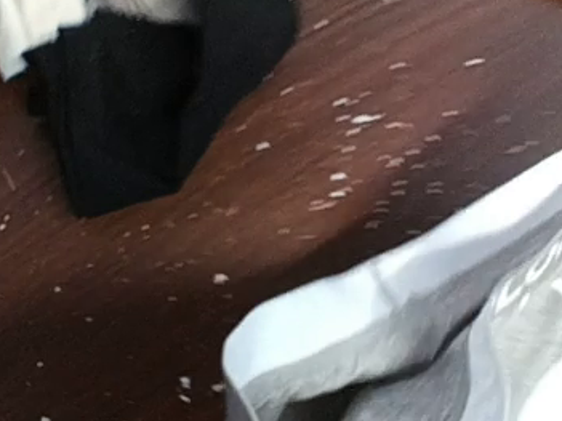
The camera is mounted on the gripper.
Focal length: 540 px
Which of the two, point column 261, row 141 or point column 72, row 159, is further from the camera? point column 261, row 141
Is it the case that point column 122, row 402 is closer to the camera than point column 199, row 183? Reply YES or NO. YES
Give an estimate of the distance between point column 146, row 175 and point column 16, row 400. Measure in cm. about 11.6 centimetres
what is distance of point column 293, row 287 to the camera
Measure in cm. about 25.5 centimetres
